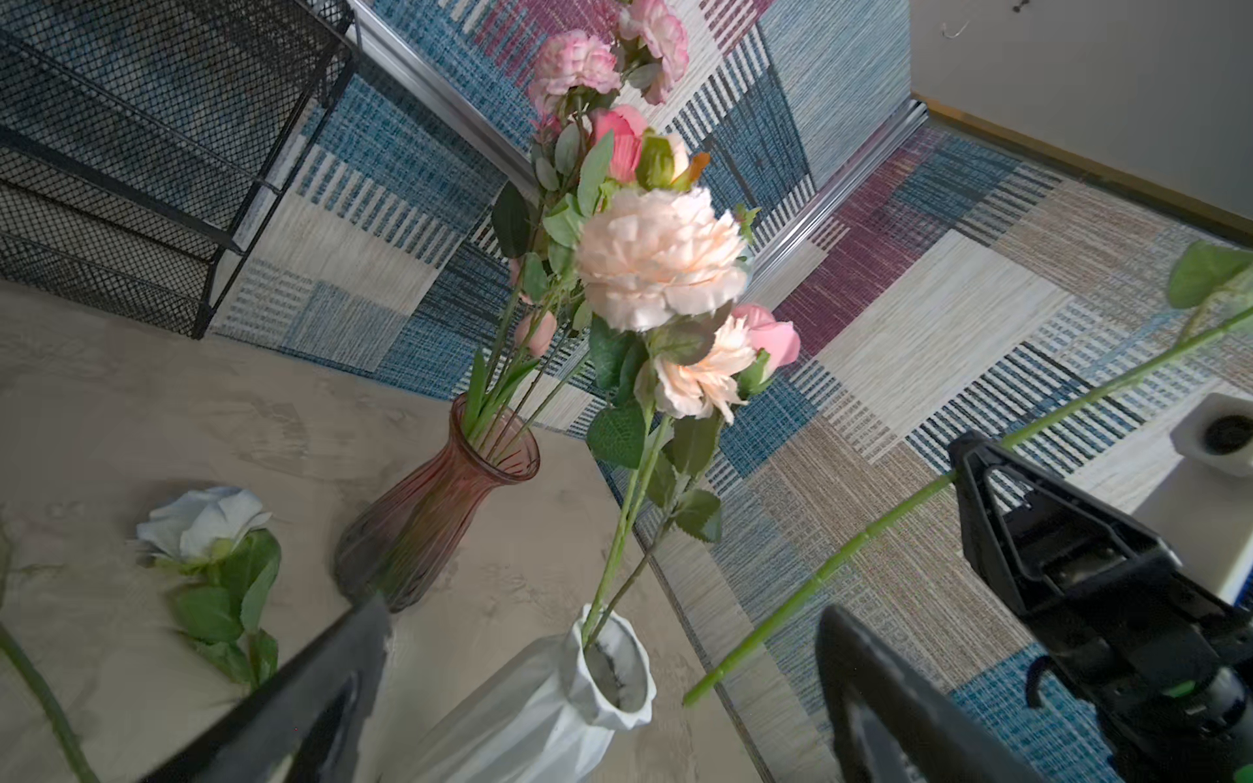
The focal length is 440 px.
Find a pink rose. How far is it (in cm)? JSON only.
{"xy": [576, 61], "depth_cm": 34.2}
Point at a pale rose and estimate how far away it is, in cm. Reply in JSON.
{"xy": [658, 251], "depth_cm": 16.3}
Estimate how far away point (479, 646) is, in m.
0.496
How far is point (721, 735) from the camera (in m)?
0.696
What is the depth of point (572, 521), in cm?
79.7
